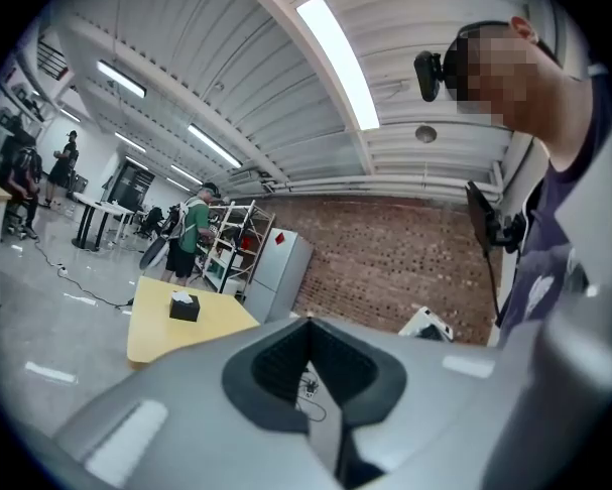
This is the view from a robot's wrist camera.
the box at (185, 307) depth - 0.491 m
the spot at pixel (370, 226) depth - 2.144 m
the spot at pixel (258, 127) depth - 2.030 m
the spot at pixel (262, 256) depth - 2.254 m
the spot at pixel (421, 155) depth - 1.533 m
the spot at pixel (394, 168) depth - 1.981 m
